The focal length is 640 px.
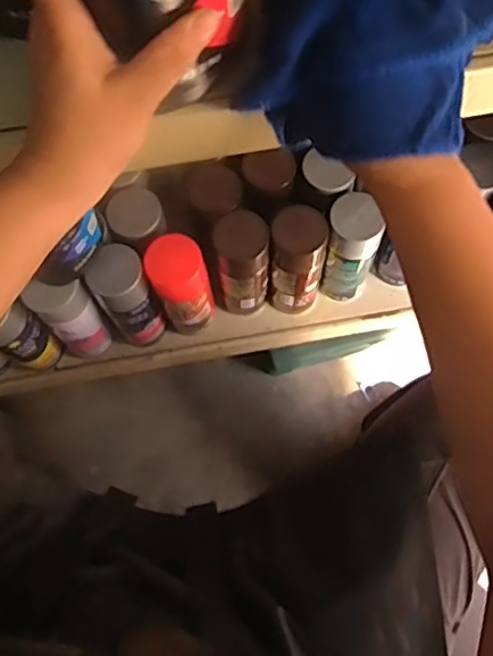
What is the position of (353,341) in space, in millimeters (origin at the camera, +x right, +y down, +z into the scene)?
(156, 17, 936)

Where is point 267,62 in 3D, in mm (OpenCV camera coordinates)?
(11, -140, 325)

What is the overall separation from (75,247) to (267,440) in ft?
1.559

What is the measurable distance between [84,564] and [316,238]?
388mm

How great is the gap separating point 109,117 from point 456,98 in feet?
0.579

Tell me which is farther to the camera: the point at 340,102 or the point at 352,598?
the point at 352,598

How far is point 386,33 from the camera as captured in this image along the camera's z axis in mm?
293

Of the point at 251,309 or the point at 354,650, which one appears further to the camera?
the point at 251,309

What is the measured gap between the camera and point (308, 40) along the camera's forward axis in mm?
305

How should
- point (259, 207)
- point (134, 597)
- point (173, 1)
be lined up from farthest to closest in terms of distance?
point (259, 207), point (134, 597), point (173, 1)

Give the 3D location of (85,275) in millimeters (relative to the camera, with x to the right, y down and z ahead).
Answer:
(-174, -58, 686)

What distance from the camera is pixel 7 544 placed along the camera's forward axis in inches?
21.46

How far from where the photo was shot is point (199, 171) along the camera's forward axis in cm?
70.6

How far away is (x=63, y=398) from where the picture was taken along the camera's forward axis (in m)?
0.930

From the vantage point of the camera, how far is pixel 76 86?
0.279 metres

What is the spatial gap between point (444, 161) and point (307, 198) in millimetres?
412

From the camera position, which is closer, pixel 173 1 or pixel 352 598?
pixel 173 1

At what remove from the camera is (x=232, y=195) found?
71.6 centimetres

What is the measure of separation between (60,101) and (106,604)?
13.60 inches

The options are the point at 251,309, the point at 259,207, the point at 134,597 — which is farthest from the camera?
the point at 251,309

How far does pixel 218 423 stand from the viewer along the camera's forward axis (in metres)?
0.980

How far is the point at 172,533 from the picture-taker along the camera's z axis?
1.995 ft
